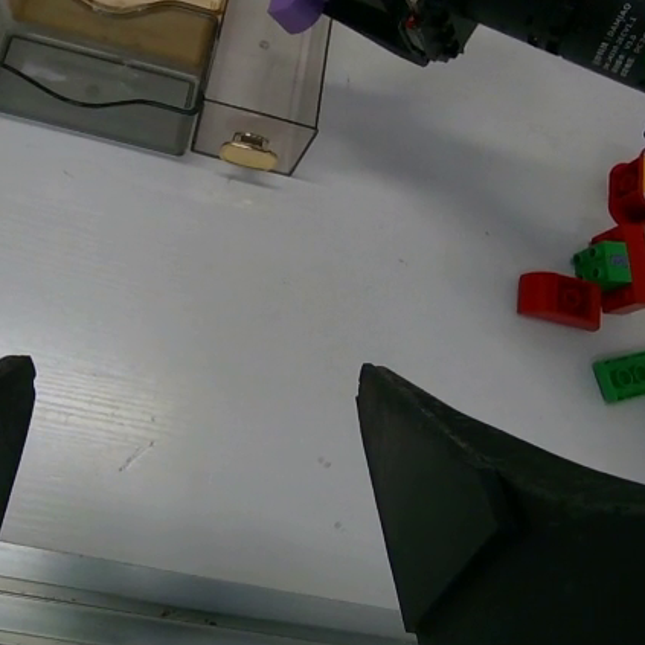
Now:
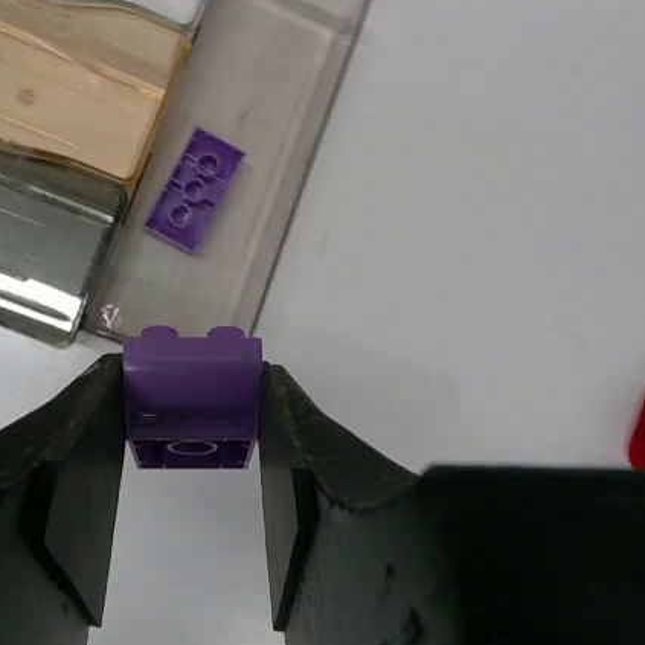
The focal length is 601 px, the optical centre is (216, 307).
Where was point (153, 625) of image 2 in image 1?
[277, 367]
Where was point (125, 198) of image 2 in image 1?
[216, 22]
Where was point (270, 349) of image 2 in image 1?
[325, 157]
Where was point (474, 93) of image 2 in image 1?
out of view
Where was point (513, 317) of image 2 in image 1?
[497, 125]
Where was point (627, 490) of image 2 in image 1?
on the gripper
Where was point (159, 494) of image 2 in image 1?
[263, 265]
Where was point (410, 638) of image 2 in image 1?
on the gripper
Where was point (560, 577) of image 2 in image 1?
on the gripper
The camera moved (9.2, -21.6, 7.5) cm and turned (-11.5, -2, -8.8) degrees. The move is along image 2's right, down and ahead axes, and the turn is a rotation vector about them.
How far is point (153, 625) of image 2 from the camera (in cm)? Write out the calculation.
Same point in image 1: (277, 367)
Lens distortion: small
Corrected for the turn = (277, 367) rotated by (11.5, 2, 8.8) degrees = (298, 257)
Parallax in y = 257 − 625 = -368 px
Pixels from centre = 257 − 307 = -50 px
Depth = (focal length × move down − pixels from centre × move ahead) ÷ parallax = (601 × (-21.6) − (-50) × 7.5) ÷ (-368) = (-12981.6 − (-375)) ÷ (-368) = -12606.6 ÷ (-368) = 34.3 cm
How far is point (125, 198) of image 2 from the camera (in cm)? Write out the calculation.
Same point in image 1: (216, 22)
Lens distortion: small
Corrected for the turn = (216, 22) rotated by (11.5, 2, 8.8) degrees = (298, -138)
Parallax in y = -138 − 198 = -336 px
Pixels from centre = -138 − 307 = -445 px
Depth = (focal length × move down − pixels from centre × move ahead) ÷ parallax = (601 × (-21.6) − (-445) × 7.5) ÷ (-336) = (-12981.6 − (-3337.5)) ÷ (-336) = -9644.1 ÷ (-336) = 28.7 cm
